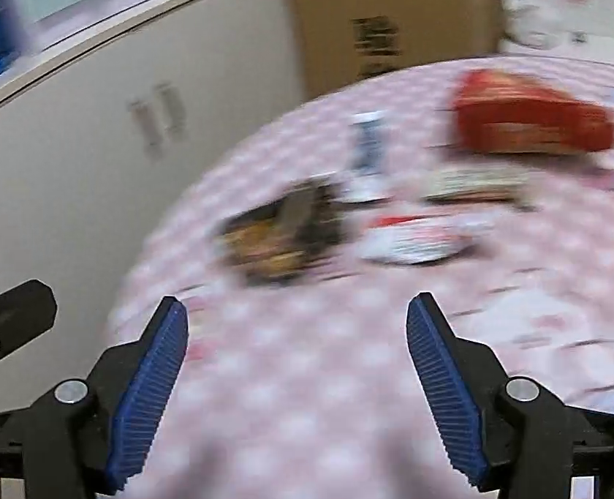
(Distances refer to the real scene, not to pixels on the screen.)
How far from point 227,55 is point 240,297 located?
0.800m

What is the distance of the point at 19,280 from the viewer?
610 mm

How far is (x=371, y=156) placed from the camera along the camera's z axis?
304mm

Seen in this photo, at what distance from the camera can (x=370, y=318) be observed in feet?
0.707

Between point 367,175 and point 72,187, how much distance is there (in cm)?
56.0

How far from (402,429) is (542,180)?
18.8cm

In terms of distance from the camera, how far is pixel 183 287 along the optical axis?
253mm

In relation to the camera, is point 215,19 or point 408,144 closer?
point 408,144

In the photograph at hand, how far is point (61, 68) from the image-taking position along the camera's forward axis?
58.1 centimetres

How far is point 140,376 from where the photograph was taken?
8.6 cm

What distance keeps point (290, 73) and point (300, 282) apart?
0.987 m

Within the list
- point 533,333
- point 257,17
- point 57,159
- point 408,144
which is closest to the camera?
point 533,333

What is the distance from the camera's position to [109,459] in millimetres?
66

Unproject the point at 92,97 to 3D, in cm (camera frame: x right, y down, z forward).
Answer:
(-35.1, -23.9, 64.7)

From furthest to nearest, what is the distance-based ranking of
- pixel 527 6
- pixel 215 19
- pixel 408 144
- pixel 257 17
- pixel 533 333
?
pixel 527 6
pixel 257 17
pixel 215 19
pixel 408 144
pixel 533 333

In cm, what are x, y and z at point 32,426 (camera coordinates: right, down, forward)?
(-4.8, 3.3, 6.5)

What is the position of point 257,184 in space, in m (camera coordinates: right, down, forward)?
(-0.035, -0.046, 0.319)

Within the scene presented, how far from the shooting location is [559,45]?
1184mm

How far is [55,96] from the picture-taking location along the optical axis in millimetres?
588

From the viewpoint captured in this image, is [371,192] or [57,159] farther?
[57,159]

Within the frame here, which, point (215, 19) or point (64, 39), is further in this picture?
point (215, 19)

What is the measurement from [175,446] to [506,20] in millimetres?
1445

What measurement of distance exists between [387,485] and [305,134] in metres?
0.279
